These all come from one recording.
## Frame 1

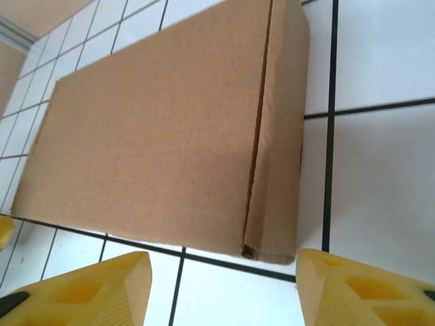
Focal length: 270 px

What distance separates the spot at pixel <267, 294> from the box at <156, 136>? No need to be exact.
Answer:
approx. 117 mm
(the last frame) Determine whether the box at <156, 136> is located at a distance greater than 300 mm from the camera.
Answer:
no
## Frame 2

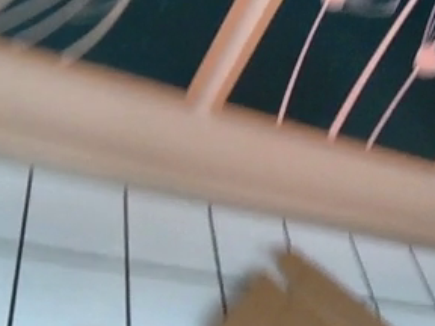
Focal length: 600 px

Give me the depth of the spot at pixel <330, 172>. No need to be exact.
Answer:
approx. 745 mm
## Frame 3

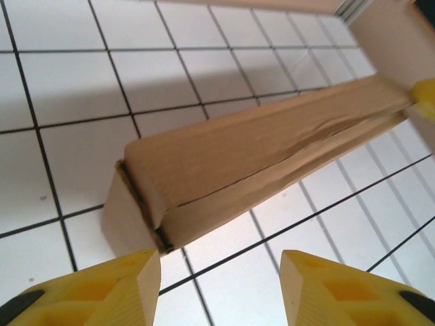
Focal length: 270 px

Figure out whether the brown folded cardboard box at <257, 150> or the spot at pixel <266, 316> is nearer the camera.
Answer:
the brown folded cardboard box at <257, 150>
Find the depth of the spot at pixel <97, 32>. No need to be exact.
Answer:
approx. 355 mm
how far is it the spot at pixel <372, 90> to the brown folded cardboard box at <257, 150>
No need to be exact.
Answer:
approx. 164 mm
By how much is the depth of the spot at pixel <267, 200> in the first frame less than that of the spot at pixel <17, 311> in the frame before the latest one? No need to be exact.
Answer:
384 mm
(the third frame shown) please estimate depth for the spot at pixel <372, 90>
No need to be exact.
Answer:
approx. 246 mm
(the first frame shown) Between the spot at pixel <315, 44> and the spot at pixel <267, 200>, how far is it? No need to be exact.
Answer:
approx. 129 mm
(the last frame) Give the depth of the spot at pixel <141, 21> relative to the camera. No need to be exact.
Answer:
approx. 395 mm
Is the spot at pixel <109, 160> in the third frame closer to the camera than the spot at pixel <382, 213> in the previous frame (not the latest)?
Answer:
yes
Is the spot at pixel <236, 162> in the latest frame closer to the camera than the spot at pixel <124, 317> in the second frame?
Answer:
yes
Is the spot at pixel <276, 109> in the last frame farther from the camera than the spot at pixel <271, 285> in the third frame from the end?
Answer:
yes
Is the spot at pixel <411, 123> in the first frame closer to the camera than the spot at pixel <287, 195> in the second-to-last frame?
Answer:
yes
